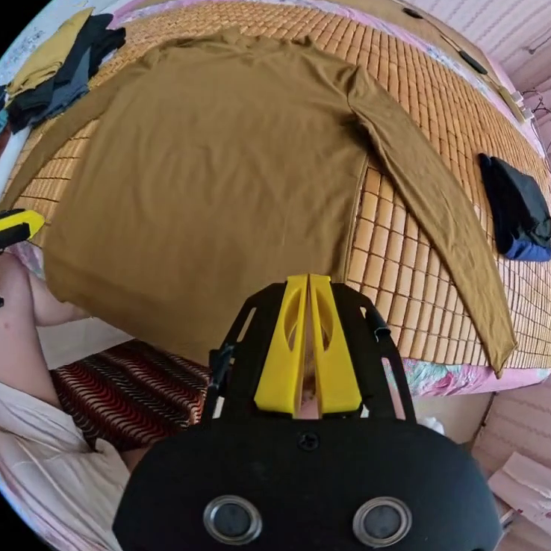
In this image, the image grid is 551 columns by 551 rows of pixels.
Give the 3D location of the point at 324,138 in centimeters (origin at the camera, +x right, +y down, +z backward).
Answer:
(6.9, -21.1, -27.4)

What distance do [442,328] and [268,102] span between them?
0.473 m

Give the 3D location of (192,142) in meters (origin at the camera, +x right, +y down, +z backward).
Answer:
(-0.130, -0.196, -0.268)

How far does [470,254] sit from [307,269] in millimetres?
308

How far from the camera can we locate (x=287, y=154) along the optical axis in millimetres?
271

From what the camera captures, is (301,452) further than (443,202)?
No

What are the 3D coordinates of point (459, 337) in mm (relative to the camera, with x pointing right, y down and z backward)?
(319, 111, -263)

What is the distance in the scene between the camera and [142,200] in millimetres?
261

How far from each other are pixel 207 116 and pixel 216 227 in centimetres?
19.5

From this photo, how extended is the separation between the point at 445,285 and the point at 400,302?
0.099 meters

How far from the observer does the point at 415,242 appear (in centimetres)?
26.8

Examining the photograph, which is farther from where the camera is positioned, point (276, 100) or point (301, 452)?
point (276, 100)

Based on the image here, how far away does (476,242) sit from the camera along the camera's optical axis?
268 mm

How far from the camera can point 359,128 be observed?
27.4 cm

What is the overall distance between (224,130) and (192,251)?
18.9 centimetres

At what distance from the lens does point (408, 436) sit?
0.038 m

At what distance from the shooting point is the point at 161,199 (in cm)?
26.2

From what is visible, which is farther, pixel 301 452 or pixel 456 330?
pixel 456 330

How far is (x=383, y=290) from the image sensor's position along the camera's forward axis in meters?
0.263

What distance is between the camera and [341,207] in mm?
267

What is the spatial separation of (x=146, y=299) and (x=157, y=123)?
0.282 metres
